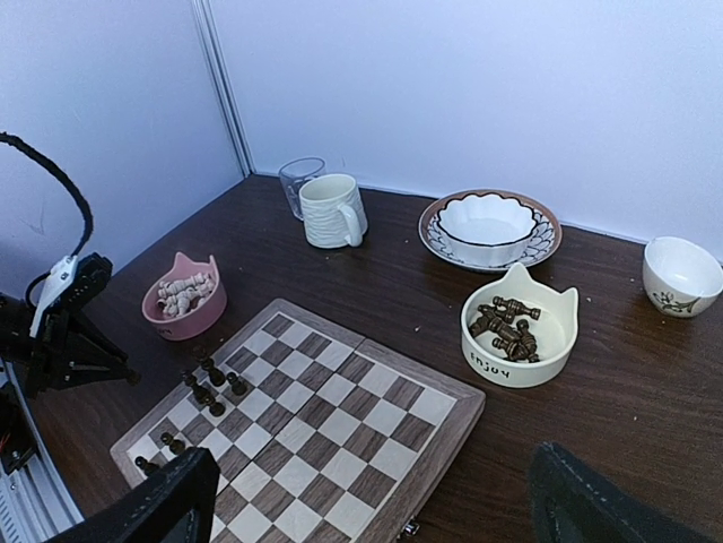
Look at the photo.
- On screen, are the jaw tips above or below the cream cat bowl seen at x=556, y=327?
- Below.
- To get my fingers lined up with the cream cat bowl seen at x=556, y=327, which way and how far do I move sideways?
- Right 0.208 m.
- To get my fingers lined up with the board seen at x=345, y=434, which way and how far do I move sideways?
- Left 0.022 m.
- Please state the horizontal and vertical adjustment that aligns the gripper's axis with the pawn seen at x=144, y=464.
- Left 0.215 m and down 0.200 m.
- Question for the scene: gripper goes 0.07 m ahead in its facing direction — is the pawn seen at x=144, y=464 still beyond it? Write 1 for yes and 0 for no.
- 1
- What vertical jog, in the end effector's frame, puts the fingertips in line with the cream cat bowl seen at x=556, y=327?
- Down 0.130 m.
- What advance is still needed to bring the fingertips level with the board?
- Approximately 0.173 m.
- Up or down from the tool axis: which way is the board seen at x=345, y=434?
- Down.
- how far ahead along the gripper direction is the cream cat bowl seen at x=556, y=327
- Approximately 0.269 m.
